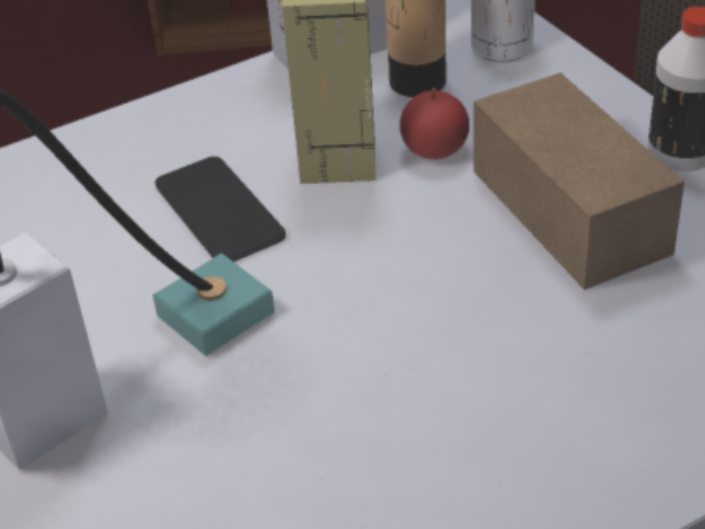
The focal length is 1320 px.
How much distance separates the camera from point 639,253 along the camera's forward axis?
1.13 m

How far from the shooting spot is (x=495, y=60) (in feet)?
4.57

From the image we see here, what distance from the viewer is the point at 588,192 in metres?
1.10

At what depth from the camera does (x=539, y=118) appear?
117.8cm

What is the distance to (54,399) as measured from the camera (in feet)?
3.28

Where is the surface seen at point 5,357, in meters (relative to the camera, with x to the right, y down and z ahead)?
(-0.248, 0.066, 0.946)

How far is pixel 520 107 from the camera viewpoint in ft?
3.91

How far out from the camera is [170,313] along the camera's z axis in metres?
1.10

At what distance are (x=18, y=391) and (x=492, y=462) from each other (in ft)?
1.17

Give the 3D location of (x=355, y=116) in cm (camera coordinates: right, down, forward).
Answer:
(0.3, -13.5, 120.8)

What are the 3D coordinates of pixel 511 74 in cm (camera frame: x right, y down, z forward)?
(16.6, -19.9, 137.9)

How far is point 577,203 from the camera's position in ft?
3.57

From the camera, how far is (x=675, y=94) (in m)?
1.19

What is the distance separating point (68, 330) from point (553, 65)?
0.64 meters

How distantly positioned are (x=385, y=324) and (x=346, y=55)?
0.796 feet
